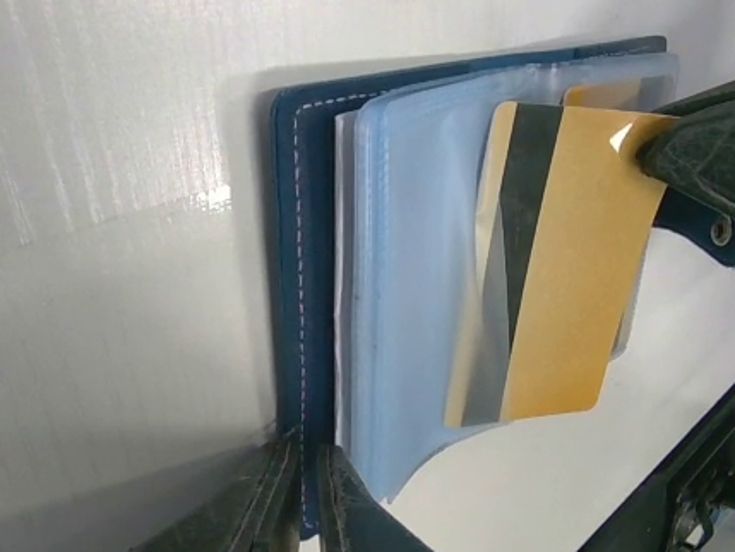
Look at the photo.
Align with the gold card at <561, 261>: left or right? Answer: Looks like right.
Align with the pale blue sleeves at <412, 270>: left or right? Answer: Looks like right.
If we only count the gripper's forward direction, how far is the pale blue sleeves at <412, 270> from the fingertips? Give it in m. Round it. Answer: Looks like 0.03m.
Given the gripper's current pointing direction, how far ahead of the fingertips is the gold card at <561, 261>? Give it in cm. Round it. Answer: The gold card at <561, 261>: 5cm.
